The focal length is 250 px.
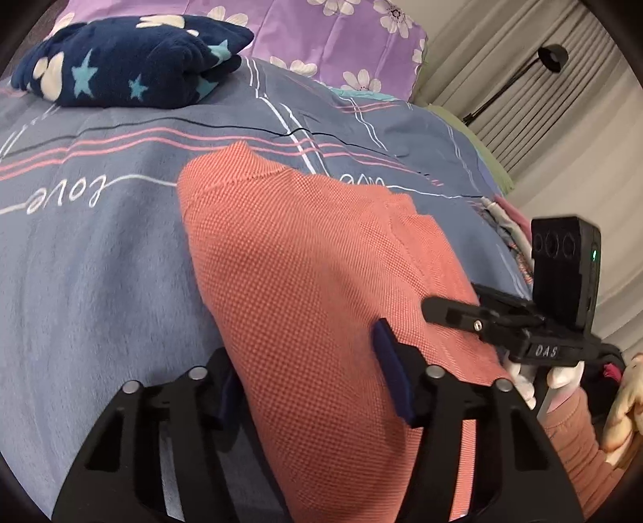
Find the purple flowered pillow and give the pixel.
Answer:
(333, 36)

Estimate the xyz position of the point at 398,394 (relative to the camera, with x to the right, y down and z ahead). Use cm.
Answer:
(2.8, 4.7, 7.5)

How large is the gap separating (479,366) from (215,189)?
19.3cm

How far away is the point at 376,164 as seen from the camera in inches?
10.37

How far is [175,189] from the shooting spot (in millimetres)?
124

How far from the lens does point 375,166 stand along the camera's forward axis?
0.260 meters

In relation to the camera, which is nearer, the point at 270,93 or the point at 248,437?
the point at 248,437

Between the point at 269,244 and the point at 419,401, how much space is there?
7.8 centimetres

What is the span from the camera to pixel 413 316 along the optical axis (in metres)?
0.134

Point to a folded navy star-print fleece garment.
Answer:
(128, 68)

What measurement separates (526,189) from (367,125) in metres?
0.863

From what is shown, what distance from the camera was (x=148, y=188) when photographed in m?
0.115

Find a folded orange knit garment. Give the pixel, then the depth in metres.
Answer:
[314,281], 0.097 metres

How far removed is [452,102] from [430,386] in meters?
1.427

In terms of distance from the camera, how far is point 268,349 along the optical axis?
78mm

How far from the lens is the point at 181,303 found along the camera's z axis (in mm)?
98

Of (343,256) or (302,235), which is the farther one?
(343,256)

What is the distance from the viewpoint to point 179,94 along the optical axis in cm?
17.4

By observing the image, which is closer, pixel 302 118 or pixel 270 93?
pixel 302 118

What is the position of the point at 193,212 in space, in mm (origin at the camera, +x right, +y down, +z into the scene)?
(-52, -20, 92)
